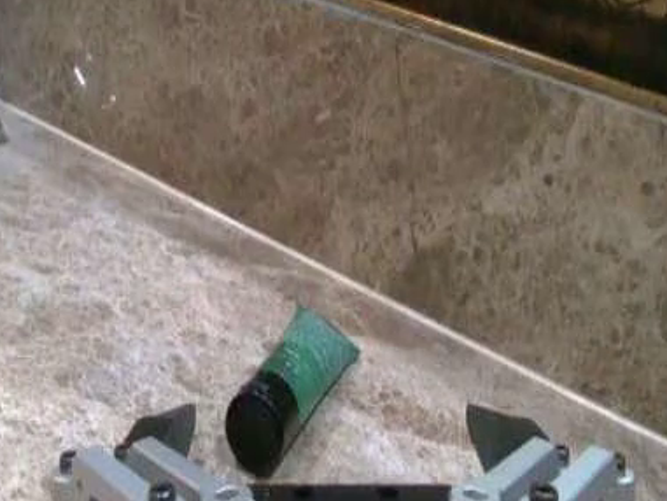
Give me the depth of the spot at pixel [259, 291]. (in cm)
32.9 centimetres, roughly.

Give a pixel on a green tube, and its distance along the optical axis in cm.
[293, 388], 22.5 centimetres

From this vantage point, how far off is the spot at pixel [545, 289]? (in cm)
That's 32.7 centimetres.

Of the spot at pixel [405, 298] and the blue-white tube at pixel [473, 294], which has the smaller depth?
I can't tell, because I don't see any blue-white tube.

